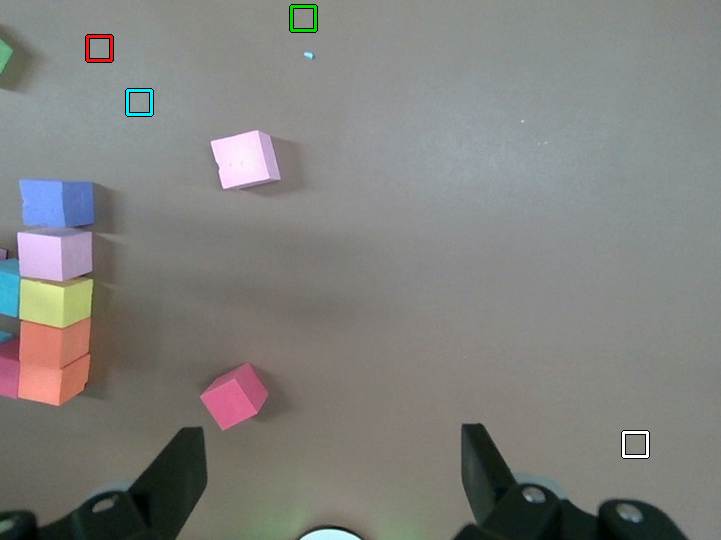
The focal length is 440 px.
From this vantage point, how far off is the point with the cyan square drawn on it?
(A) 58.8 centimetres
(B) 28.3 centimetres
(A) 58.8 centimetres
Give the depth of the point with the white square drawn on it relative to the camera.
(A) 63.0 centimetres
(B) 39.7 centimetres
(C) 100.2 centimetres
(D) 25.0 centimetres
(A) 63.0 centimetres
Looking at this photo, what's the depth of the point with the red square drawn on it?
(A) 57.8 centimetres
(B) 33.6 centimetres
(A) 57.8 centimetres
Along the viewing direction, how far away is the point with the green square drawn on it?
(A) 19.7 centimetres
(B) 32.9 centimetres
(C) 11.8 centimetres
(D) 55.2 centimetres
(D) 55.2 centimetres
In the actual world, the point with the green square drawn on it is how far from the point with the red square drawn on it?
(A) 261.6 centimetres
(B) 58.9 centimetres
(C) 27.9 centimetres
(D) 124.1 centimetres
(C) 27.9 centimetres
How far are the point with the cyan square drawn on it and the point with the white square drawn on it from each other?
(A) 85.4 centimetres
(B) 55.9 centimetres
(A) 85.4 centimetres
